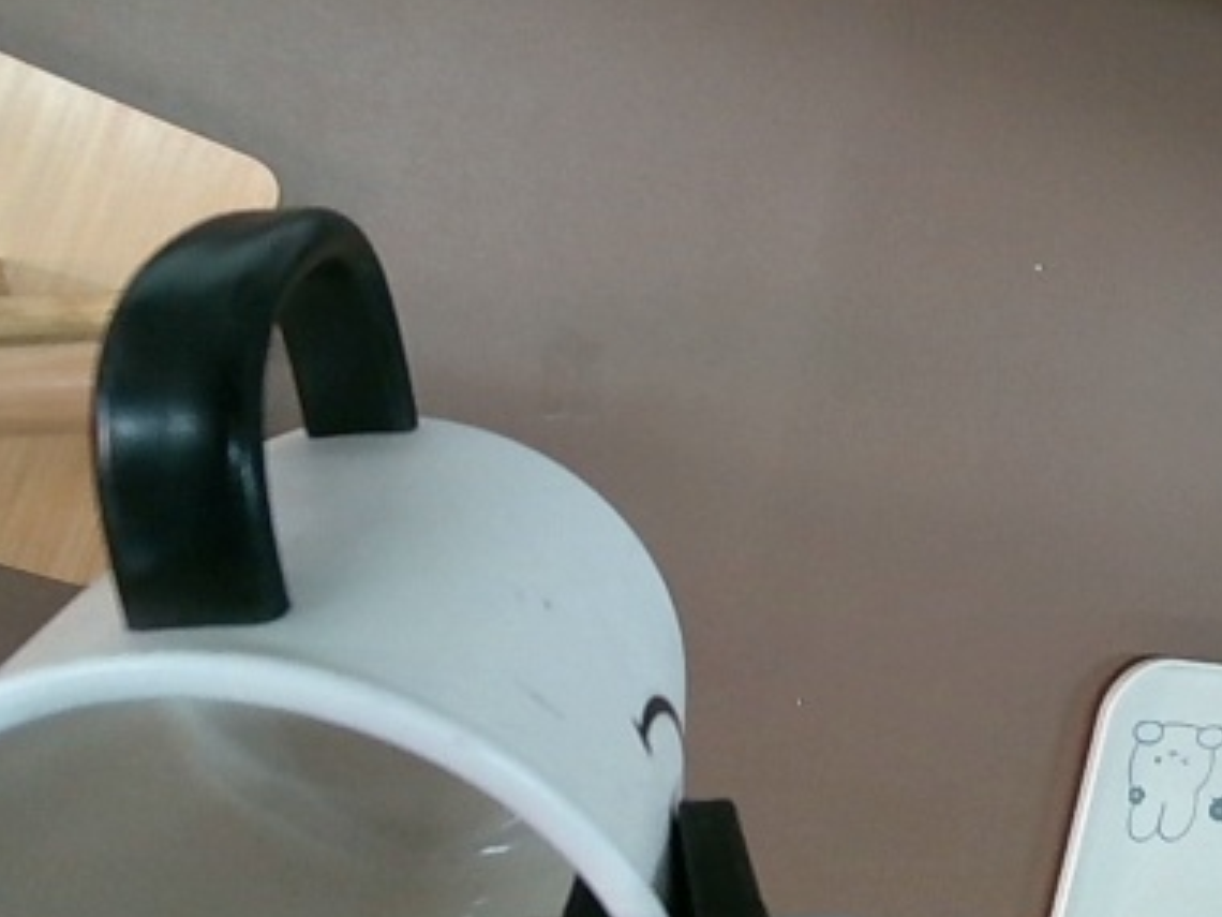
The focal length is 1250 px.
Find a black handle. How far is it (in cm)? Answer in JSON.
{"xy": [207, 304], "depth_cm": 11.8}
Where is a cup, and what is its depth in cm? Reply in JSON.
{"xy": [213, 789], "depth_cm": 18.8}
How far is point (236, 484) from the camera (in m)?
0.12
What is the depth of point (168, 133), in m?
0.42
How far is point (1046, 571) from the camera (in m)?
0.58
